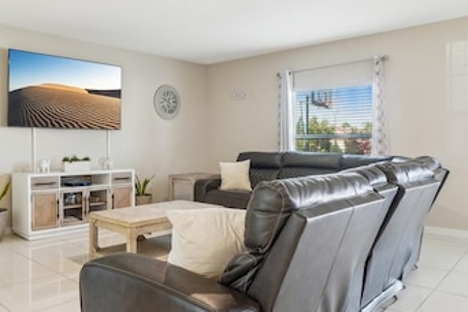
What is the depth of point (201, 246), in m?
1.698
